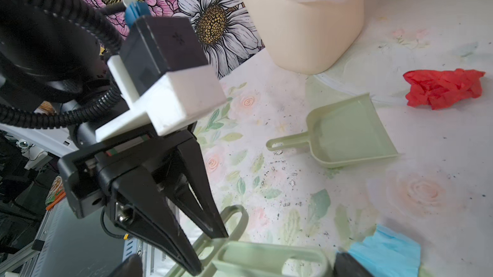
1. If you cut the photo in half but wanted to keep the pale green plastic dustpan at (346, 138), which half would you keep, right or left?
right
2. From the point of view of a person staring straight into this camera, is the pale green plastic dustpan toward their left or right?
left
